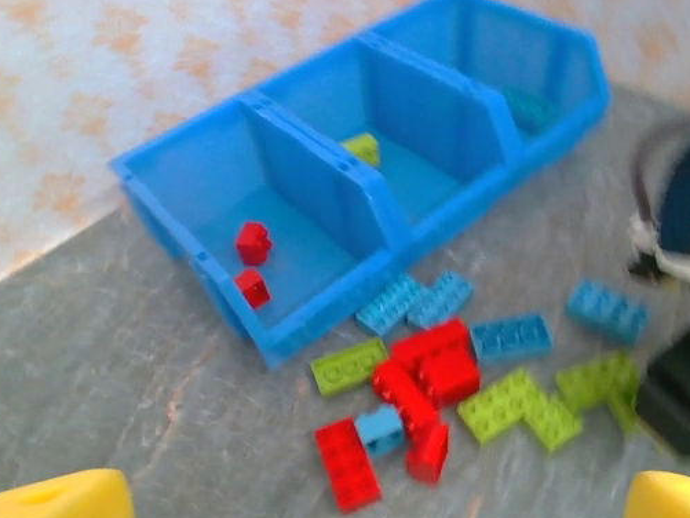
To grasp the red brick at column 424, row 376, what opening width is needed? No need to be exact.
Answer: 48mm
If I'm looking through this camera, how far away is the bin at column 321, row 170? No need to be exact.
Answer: 486mm
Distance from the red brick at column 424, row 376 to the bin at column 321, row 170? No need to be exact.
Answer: 205mm
